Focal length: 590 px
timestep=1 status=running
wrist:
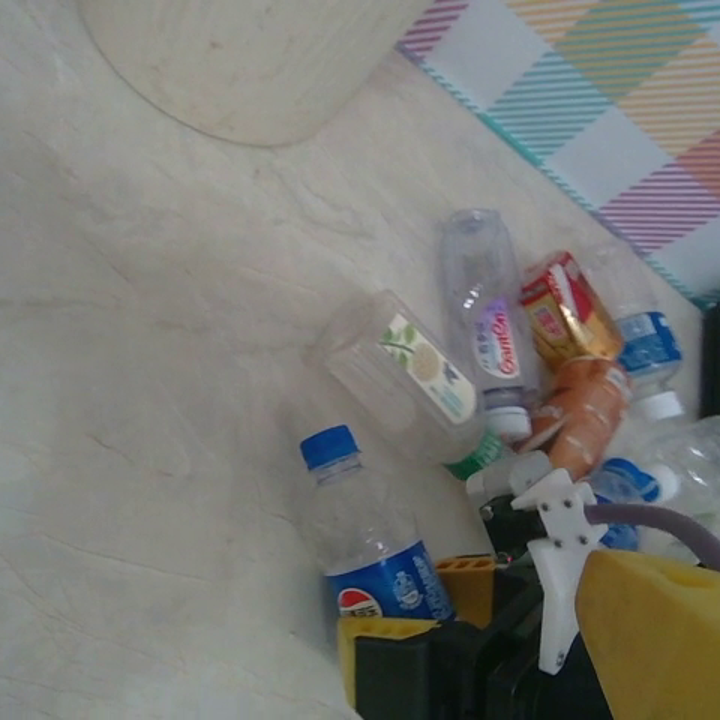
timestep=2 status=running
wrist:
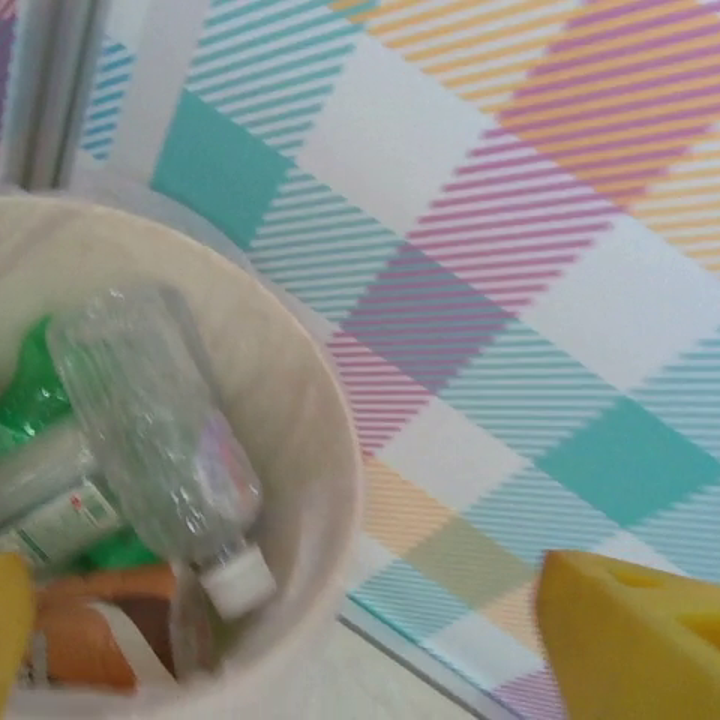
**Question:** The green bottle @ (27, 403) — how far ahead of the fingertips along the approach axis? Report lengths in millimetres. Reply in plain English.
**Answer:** The forward offset of the green bottle @ (27, 403) from the gripper's fingertips along the gripper's pointing direction is 228 mm.

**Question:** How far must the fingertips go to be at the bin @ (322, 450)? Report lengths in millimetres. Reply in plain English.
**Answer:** The bin @ (322, 450) is located 229 mm from the end effector's fingertips.

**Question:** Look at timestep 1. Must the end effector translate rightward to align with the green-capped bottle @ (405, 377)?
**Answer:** yep

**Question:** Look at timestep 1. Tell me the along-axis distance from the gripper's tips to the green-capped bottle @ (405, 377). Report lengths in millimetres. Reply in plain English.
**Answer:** Moving straight along its axis, the tool tip reaches the level of the green-capped bottle @ (405, 377) after 241 mm.

